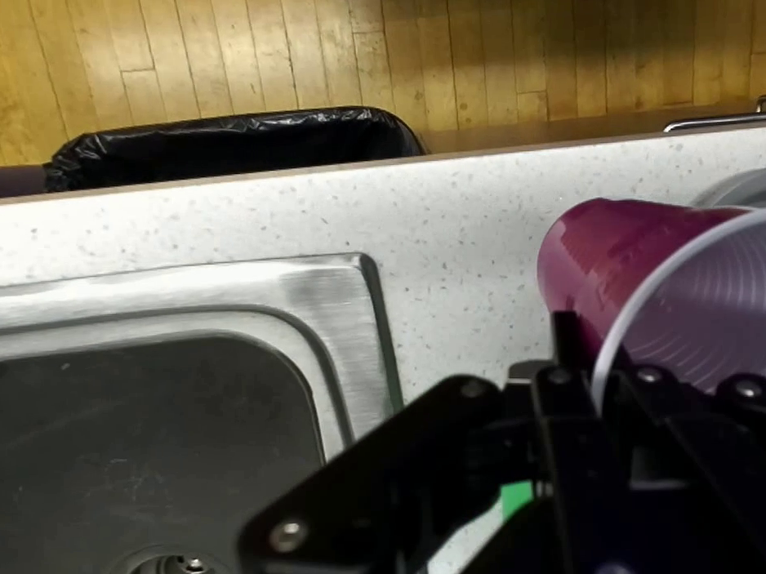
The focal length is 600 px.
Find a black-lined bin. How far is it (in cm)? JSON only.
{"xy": [234, 151], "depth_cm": 63.0}
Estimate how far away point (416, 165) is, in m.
0.305
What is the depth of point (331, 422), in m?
0.343
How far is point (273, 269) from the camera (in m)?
0.310
